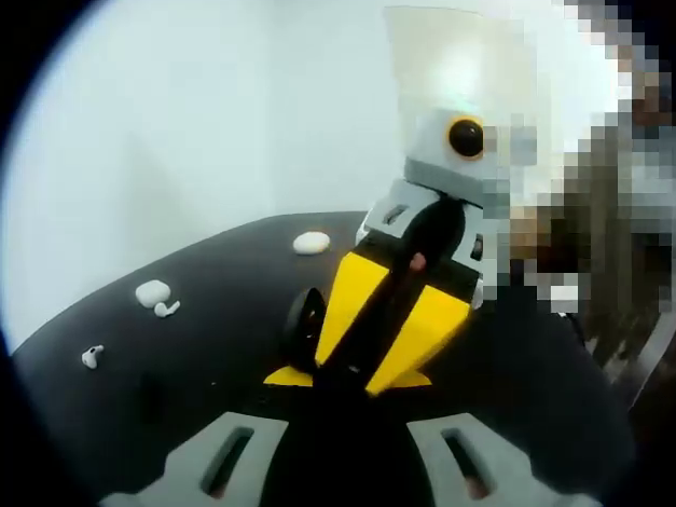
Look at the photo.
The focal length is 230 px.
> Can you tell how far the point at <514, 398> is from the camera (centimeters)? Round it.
~7 centimeters
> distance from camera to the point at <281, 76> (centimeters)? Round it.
~67 centimeters
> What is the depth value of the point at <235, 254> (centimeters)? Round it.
~38 centimeters
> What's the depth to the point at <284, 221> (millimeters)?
~684 millimeters
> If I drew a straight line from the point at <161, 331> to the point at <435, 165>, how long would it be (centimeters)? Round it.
~26 centimeters
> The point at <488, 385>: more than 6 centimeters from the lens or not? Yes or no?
yes
